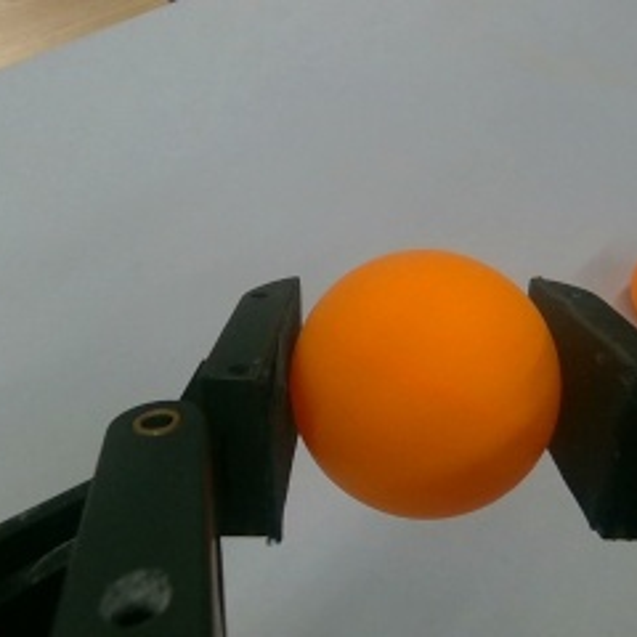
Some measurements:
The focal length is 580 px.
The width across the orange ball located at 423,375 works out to 41 millimeters.
